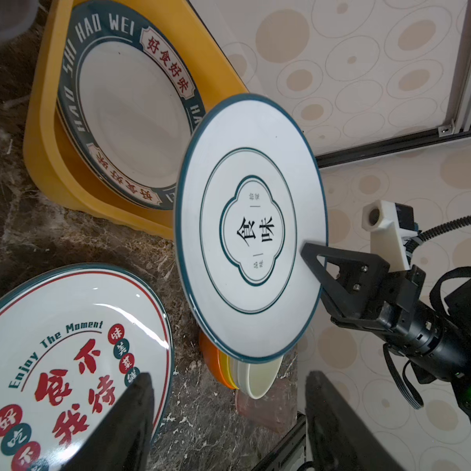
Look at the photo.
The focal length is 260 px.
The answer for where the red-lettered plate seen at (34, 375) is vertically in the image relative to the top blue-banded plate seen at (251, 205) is down.
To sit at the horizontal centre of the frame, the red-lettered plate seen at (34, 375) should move right.
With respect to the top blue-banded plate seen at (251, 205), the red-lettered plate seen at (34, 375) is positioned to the left in the frame.
